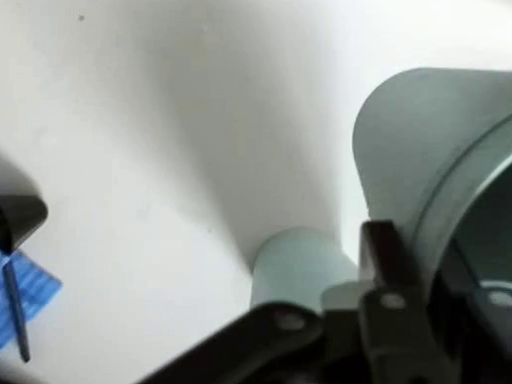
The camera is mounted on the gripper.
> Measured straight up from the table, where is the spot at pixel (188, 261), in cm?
It's 0.0 cm up.
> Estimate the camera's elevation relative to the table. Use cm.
It's 39.0 cm up.
